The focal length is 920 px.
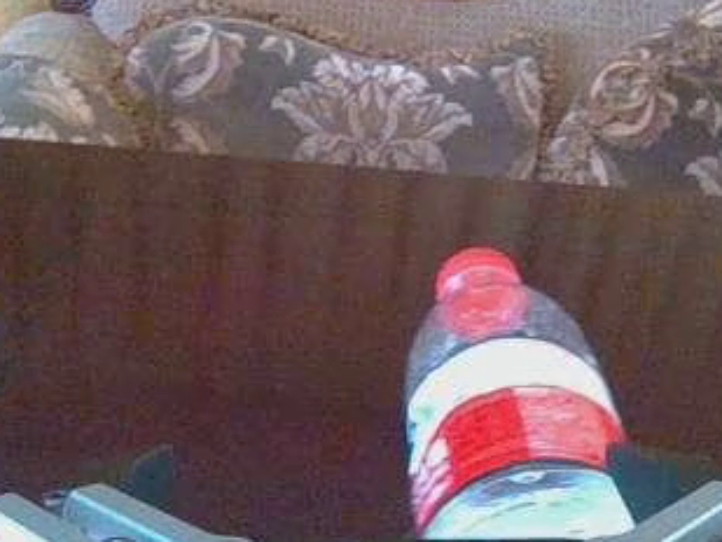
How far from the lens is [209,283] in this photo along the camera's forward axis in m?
0.42

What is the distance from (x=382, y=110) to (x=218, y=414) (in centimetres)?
115.5

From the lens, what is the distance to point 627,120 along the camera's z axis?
57.45 inches

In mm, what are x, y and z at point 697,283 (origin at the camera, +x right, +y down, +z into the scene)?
(170, 6, 468)

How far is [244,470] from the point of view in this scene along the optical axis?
1.044ft

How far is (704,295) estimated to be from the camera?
1.507 ft

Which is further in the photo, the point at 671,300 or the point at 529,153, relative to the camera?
the point at 529,153

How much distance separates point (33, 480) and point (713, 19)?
56.43 inches

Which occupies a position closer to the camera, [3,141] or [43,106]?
[3,141]

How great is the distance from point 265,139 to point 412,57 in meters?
0.30

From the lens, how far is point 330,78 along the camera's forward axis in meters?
1.44

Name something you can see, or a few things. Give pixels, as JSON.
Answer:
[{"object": "bottle", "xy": [510, 428]}]

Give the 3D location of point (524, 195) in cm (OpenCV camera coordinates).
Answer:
(9.5, -4.5, 53.8)

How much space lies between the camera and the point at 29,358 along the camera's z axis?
0.36 metres

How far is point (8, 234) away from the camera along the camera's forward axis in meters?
0.44

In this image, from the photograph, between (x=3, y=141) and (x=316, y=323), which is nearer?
(x=316, y=323)

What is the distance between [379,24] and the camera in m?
1.60

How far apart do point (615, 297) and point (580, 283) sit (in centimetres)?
1.8
